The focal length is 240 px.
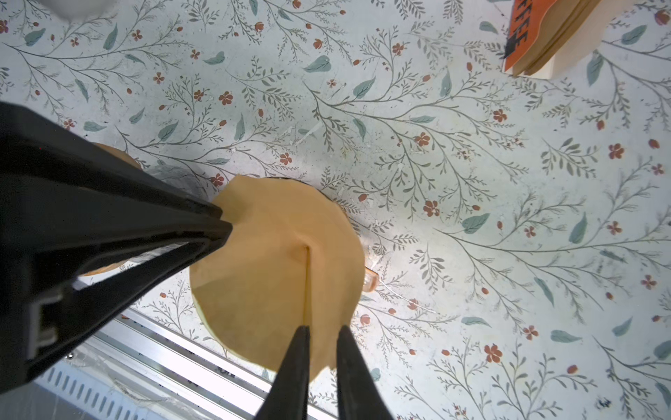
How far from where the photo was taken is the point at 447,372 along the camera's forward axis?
263 millimetres

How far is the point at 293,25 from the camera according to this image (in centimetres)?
29.1

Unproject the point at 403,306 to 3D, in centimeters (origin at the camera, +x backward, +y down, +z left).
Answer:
(-26.9, 10.9, -9.1)

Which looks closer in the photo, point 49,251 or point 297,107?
point 49,251

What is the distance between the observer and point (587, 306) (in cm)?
25.5

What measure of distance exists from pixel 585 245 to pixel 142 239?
0.39 metres

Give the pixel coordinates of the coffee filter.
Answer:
[261,277]

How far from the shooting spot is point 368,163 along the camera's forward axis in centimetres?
27.9

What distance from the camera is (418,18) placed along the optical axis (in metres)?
0.28

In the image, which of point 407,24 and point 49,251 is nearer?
point 49,251

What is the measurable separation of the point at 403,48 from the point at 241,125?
21.4 centimetres

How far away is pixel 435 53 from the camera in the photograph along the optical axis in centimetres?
27.8

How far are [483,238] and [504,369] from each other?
13.5 cm

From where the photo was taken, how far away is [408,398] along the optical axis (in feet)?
0.87

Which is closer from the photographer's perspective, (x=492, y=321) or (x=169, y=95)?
(x=492, y=321)

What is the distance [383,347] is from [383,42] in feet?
1.10

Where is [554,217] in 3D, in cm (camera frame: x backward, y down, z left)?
(-26.1, 1.4, -25.7)

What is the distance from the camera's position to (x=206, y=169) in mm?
292
